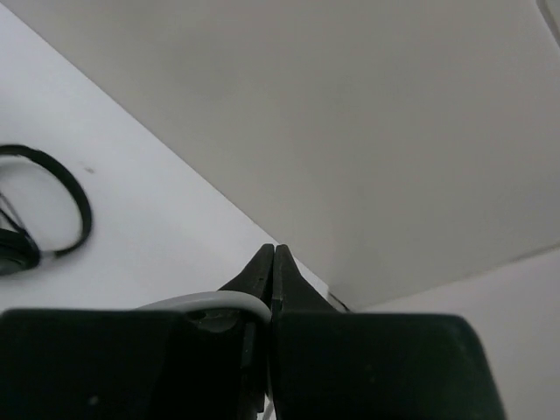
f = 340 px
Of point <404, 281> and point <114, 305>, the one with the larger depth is point <404, 281>.
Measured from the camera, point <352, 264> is 721 millimeters away.
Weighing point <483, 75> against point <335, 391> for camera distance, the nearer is point <335, 391>.
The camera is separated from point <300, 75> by 476 millimeters.
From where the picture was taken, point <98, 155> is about 537 millimeters away.
